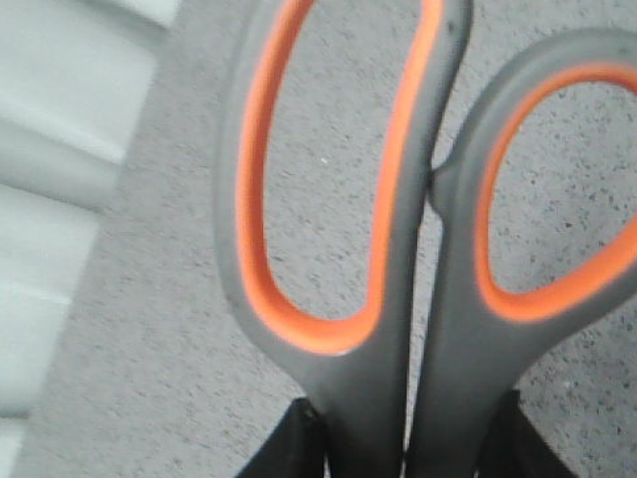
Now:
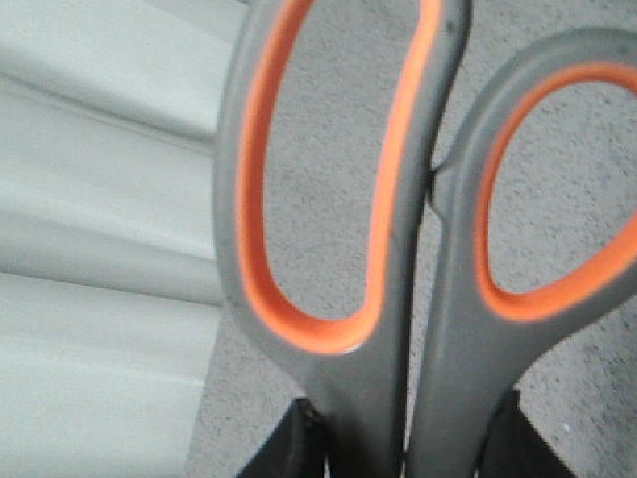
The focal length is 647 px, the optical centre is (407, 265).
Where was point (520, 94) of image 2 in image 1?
moved
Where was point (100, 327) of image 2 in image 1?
out of view
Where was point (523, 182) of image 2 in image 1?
hidden
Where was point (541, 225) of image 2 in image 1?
[518, 166]
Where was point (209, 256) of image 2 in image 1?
[93, 148]
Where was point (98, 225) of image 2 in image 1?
out of view
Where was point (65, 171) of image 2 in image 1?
out of view
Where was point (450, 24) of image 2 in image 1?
moved
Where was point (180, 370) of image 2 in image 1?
[42, 282]
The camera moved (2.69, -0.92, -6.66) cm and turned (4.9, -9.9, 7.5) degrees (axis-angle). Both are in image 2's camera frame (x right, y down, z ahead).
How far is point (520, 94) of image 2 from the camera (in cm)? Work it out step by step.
In image 1: it moved, so can't triangulate
Estimated depth ≈ 8.8 cm
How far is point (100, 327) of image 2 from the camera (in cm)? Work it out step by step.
In image 1: out of view, so can't triangulate
Estimated depth ≈ 50.4 cm
